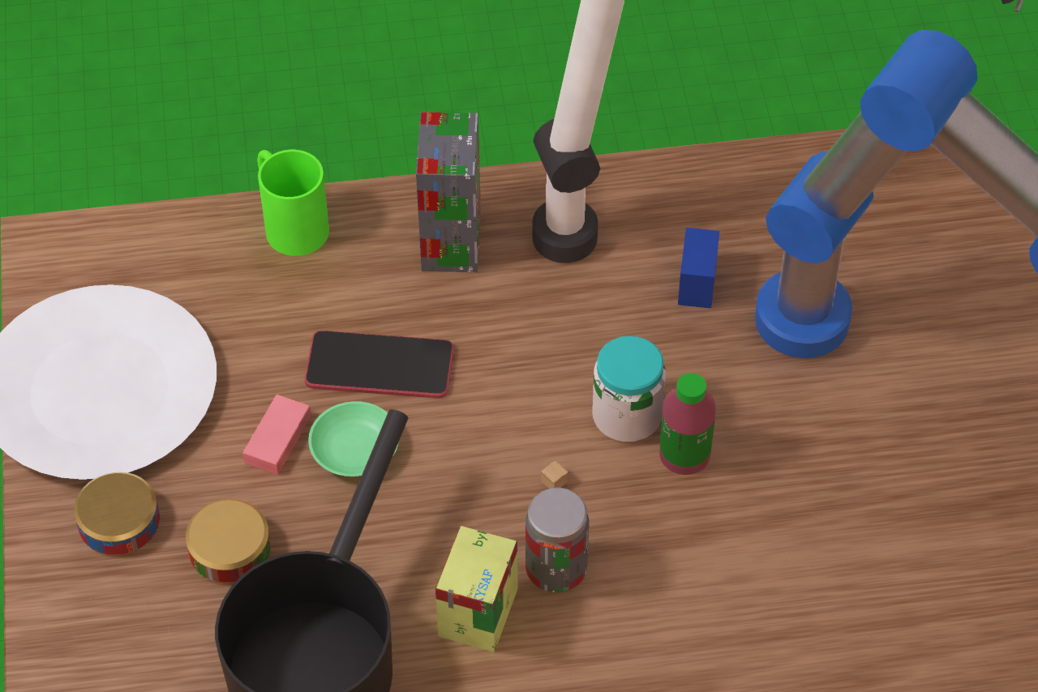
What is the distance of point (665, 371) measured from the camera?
2.47 meters

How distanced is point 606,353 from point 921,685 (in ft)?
1.53

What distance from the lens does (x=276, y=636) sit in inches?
93.48

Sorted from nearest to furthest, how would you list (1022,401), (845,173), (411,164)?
(845,173) < (1022,401) < (411,164)

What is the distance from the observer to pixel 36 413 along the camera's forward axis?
2.54 m

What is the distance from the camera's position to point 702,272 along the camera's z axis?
2582 mm

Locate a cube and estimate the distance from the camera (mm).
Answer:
[554,476], 2468 mm

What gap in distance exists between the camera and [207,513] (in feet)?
7.96

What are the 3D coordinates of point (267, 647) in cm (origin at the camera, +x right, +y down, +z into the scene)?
(-25.3, 30.3, 236.7)

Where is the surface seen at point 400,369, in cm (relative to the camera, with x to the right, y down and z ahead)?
(-12.9, 2.6, 256.5)

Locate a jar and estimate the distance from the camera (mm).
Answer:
(628,389), 2439 mm

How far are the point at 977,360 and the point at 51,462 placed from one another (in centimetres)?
100.5

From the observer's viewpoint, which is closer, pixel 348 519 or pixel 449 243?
pixel 348 519

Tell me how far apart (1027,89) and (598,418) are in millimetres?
1424

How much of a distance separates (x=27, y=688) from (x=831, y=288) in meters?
0.94

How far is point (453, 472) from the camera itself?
2.50 metres

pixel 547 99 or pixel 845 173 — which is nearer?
pixel 845 173

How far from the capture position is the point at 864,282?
2.65 metres

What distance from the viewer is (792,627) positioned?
238.4cm
